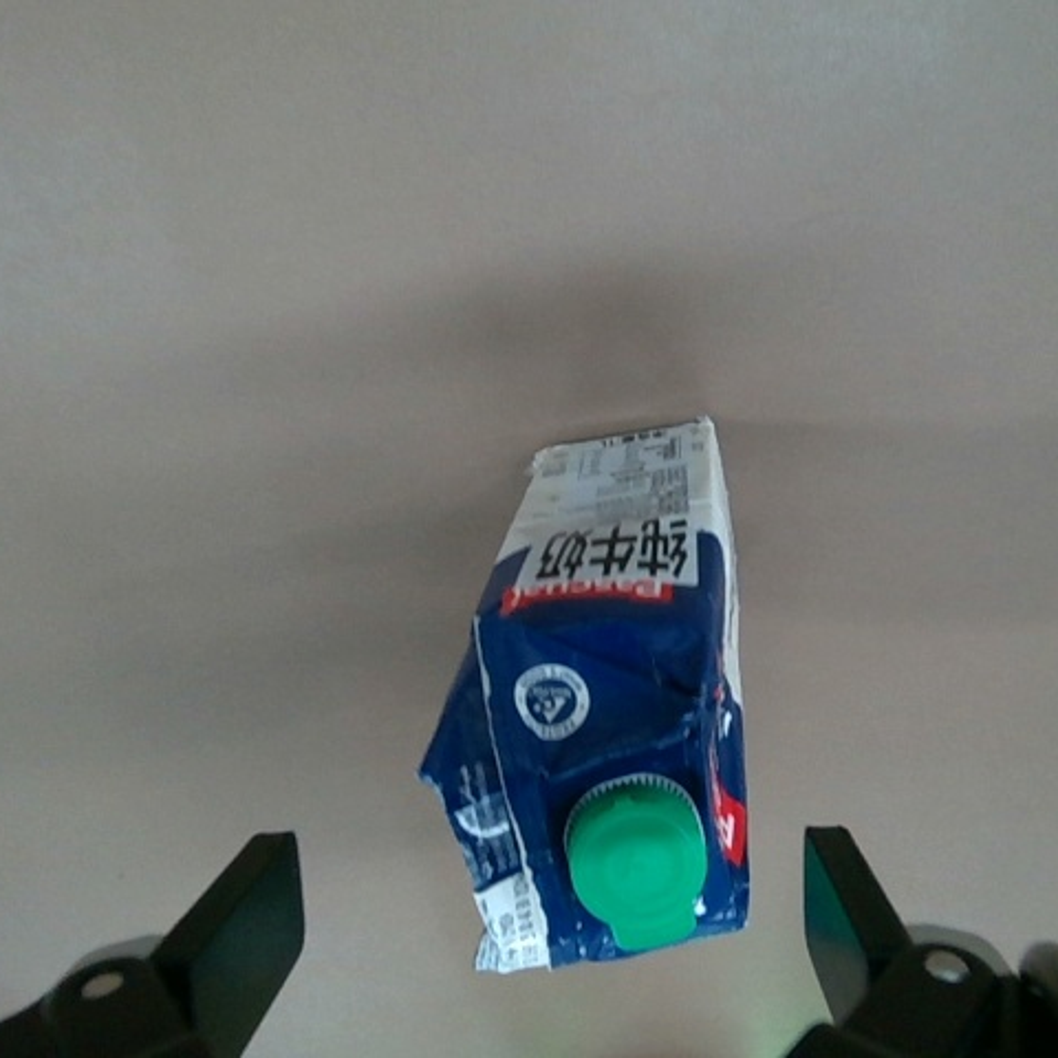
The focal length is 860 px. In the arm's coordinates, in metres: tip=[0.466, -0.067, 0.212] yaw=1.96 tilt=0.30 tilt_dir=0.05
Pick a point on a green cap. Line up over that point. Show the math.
Green cap: pixel (635, 843)
Where the gripper would land: (570, 758)
Gap right in the picture ~ 0.015 m
Gap up in the picture ~ -0.017 m
Picture right, in the arm's axes = (cos(yaw), sin(yaw)) = (cos(1.96), sin(1.96)) = (-0.379, 0.925)
Picture up, in the arm's axes = (-sin(yaw), cos(yaw)) = (-0.925, -0.379)
Move = gap right * picture right + gap up * picture up = 0.015 * (-0.379, 0.925) + (-0.017) * (-0.925, -0.379) = (0.010, 0.020) m
Goal = tip + move = (0.466, -0.067) + (0.010, 0.020) = (0.476, -0.047) m
Distance to move = sqrt(0.010**2 + 0.020**2) = 0.022 m
Lined up before moving (within 0.02 m)? 0.022 >= 0.02, so no
